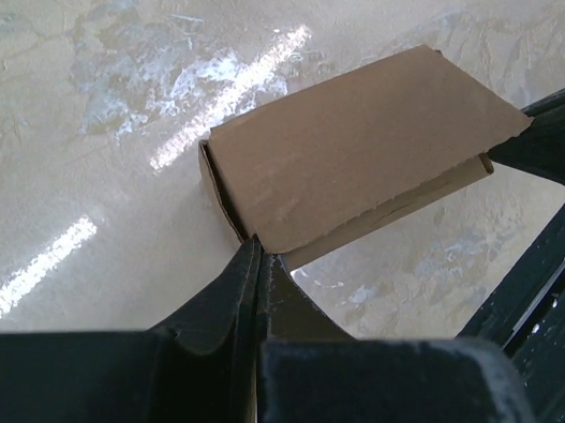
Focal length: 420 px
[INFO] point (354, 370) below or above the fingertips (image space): below
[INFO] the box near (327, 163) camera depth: 15.4cm
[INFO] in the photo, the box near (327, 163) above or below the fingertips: above
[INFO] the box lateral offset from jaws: 2.4cm to the right
